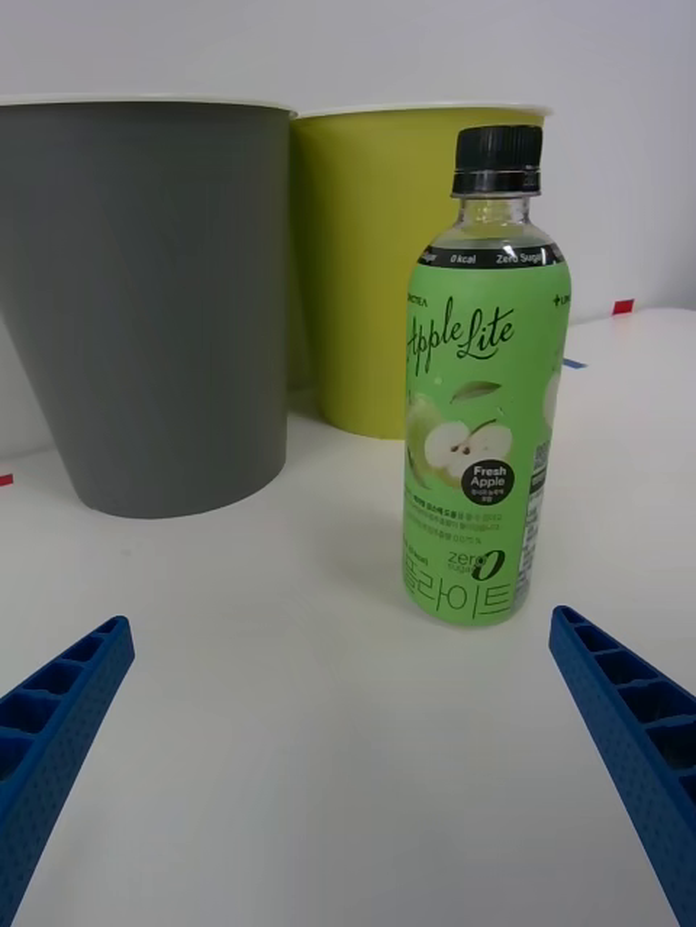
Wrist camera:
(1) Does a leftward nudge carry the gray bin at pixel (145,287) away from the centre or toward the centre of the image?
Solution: away from the centre
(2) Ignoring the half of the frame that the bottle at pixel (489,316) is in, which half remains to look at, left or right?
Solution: left
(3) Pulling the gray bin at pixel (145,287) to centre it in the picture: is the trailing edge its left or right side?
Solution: left
